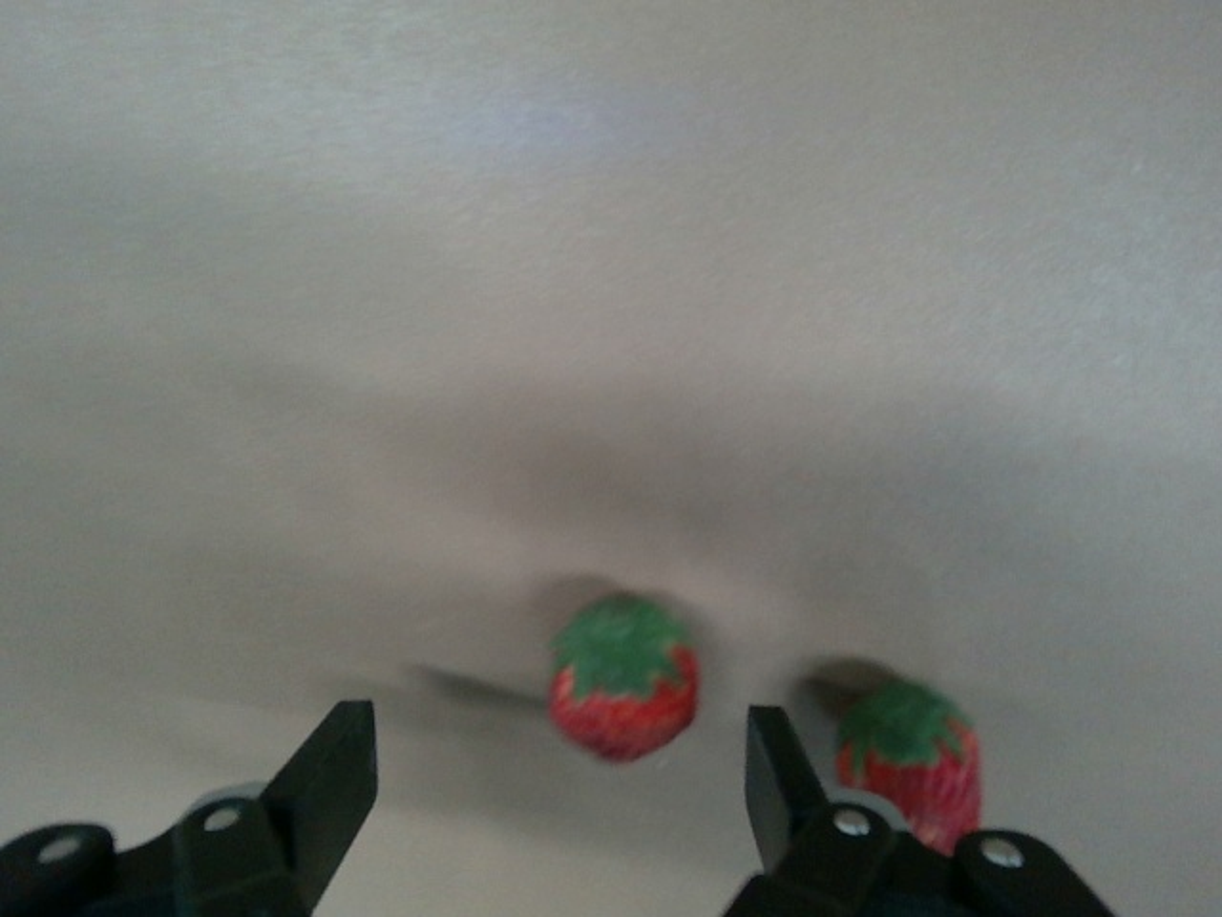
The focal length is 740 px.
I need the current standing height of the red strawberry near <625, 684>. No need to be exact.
It's 27 mm tall.
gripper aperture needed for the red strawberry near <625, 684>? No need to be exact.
Just about 29 mm.
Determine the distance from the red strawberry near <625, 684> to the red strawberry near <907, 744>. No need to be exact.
62 mm or so.
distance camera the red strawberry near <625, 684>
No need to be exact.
Maybe 144 mm.
